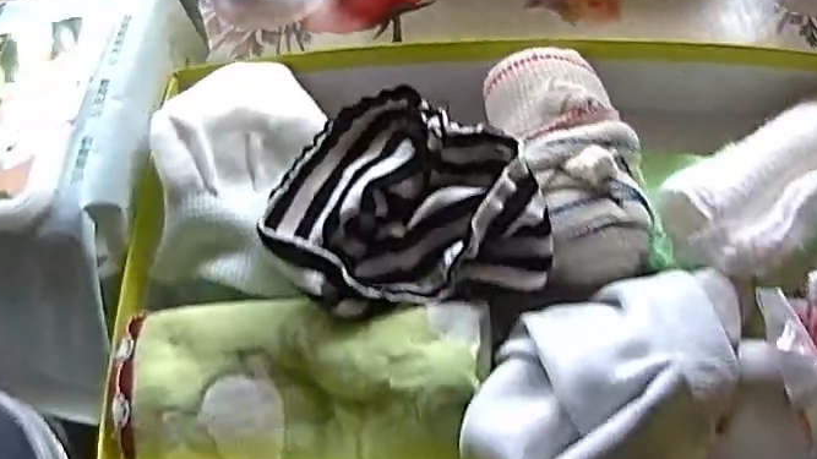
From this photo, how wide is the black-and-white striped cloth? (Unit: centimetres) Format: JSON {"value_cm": 7.6}
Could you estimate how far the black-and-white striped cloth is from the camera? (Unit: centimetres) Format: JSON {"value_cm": 21.4}
